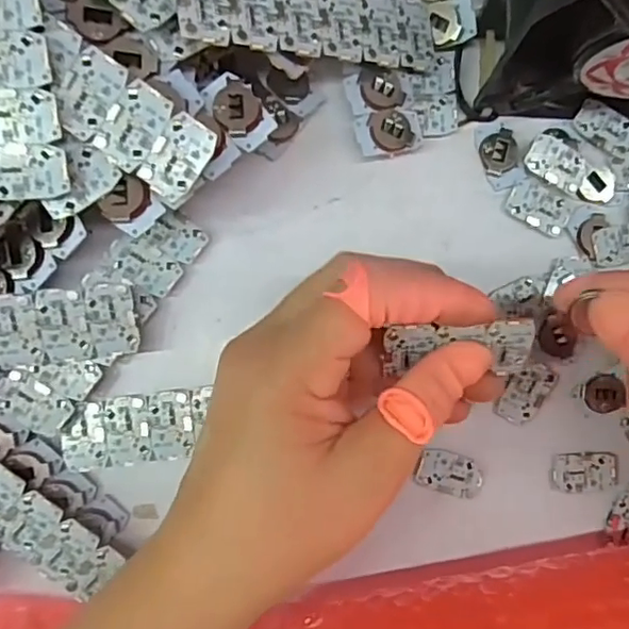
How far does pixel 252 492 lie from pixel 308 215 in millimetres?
138

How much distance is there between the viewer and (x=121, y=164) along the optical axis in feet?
0.779

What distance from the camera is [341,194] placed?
0.281 meters

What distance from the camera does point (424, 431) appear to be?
195mm

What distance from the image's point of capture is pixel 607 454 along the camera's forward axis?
0.263 meters

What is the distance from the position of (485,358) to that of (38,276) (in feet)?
0.590

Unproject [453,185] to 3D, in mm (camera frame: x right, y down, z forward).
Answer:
(66, -59, 275)

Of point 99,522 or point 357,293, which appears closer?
point 357,293

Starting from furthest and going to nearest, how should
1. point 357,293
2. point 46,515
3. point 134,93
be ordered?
point 46,515, point 134,93, point 357,293

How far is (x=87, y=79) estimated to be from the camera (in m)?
0.233

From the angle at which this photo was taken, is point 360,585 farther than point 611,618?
Yes

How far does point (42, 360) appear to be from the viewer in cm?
26.5

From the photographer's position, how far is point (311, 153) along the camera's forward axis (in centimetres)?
28.1

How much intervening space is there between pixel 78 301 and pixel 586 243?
0.221 metres

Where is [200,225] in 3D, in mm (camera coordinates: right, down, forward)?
(-46, -38, 278)

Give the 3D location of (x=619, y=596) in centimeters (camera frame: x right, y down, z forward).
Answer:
(11.1, 10.2, 19.9)

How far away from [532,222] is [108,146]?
17.7cm

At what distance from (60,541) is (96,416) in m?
0.052

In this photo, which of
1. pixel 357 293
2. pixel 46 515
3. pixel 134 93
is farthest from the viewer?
pixel 46 515

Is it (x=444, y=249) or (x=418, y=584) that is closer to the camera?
(x=418, y=584)

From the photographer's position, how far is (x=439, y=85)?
10.83 inches

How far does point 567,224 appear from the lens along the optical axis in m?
0.270

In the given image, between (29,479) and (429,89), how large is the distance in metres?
0.239
